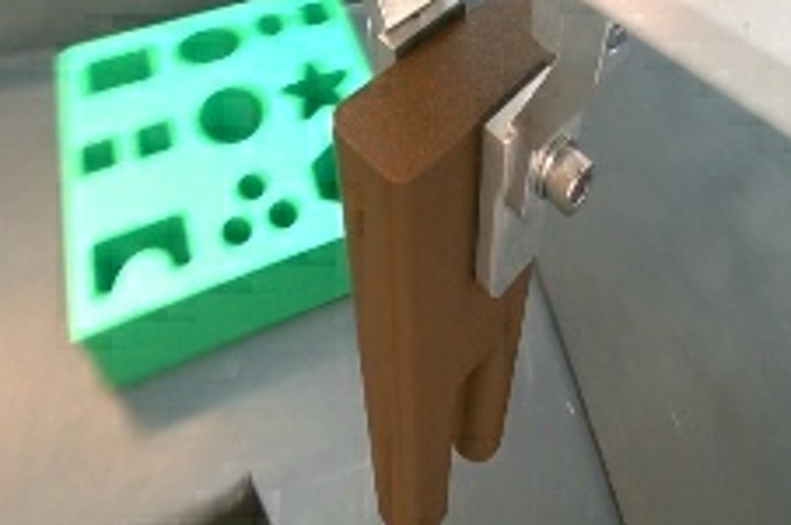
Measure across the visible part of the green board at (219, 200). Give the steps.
True span ≈ 22.9 cm
Opposite edges: (177, 23), (250, 329)
Span in pixels = √((250 − 177)² + (329 − 23)²) = 315 px
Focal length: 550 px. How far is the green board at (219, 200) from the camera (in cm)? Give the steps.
Depth = focal length × true span ÷ span in pixels = 550 × 22.9 ÷ 315 = 40.0 cm
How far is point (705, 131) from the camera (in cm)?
34.3
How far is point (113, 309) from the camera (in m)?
0.34
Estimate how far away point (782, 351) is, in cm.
29.0
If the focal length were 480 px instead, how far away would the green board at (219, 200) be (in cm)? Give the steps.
Depth = focal length × true span ÷ span in pixels = 480 × 22.9 ÷ 315 = 34.9 cm
